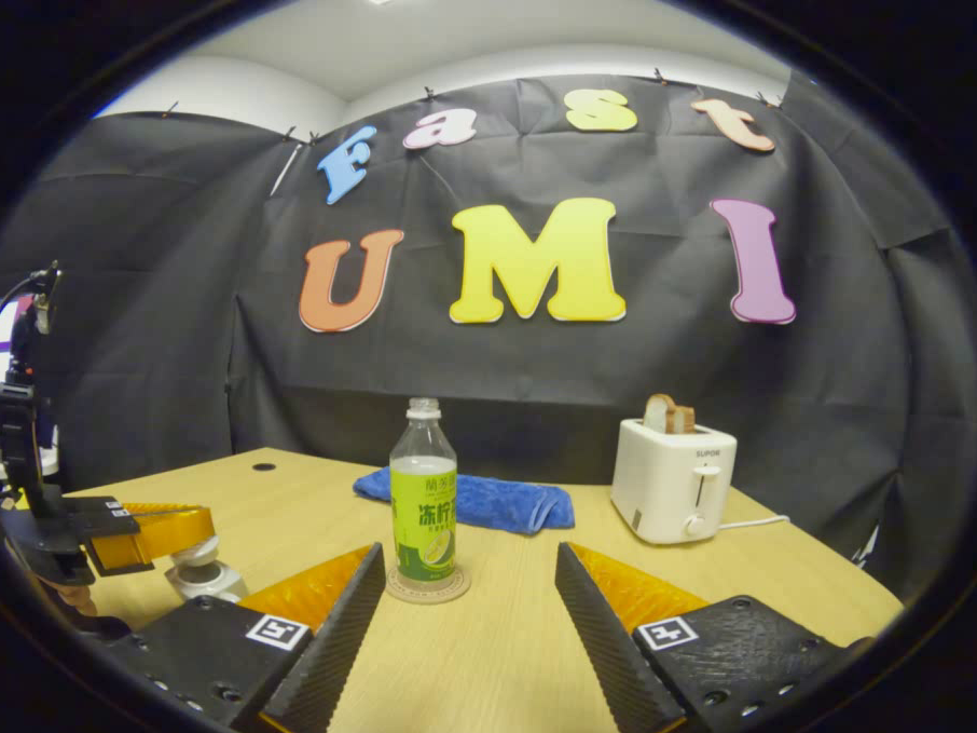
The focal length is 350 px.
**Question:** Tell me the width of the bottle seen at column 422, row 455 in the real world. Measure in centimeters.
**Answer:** 5.6 cm

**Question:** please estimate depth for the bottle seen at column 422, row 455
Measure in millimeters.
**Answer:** 288 mm

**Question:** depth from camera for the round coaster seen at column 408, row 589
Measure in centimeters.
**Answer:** 28.9 cm

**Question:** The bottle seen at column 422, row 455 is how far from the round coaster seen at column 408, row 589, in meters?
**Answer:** 0.162 m

